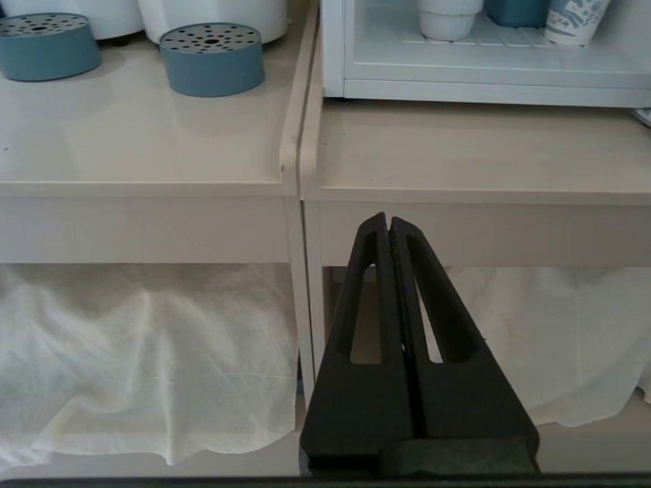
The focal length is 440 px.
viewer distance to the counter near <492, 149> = 43.0 centimeters
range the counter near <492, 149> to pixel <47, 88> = 52.3 centimeters
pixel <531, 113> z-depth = 48.2 centimeters
